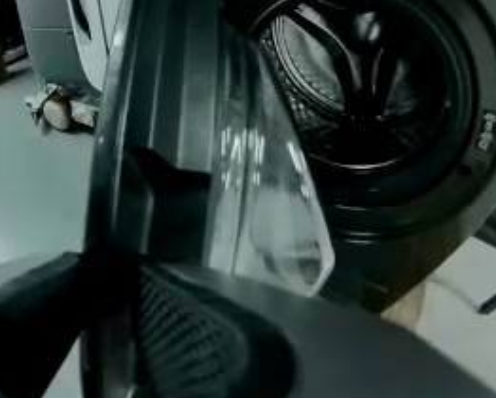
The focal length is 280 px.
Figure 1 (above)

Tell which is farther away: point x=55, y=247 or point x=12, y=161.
Point x=12, y=161
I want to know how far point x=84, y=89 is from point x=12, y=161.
0.43 metres
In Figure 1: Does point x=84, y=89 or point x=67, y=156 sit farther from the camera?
Point x=67, y=156
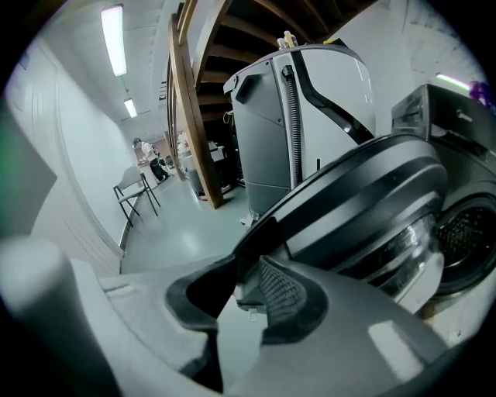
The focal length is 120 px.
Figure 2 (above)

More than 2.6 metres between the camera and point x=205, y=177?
No
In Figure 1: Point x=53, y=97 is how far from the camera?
0.87 metres
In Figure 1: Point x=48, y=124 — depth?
0.98 metres
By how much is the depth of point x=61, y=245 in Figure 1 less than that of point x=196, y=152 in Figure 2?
0.31 metres
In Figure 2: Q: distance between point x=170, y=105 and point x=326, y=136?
2.07 metres
